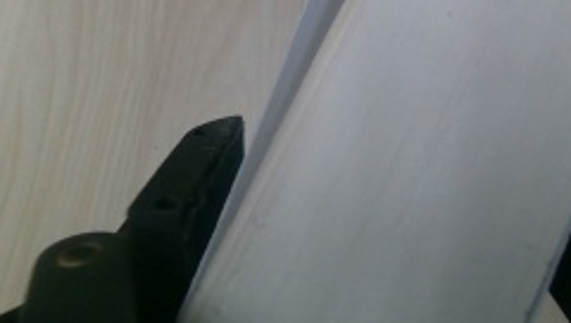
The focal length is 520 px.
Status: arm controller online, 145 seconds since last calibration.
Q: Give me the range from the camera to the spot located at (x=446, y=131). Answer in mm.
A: 70 millimetres
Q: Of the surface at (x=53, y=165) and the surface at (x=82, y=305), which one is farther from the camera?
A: The surface at (x=53, y=165)
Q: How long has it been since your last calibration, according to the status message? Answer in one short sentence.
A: It has been 145 seconds since the last calibration.
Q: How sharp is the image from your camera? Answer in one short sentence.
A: The image is rather soft and slightly blurry.
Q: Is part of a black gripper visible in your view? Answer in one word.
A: Yes
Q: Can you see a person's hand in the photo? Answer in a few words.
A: No, no hand is visible.
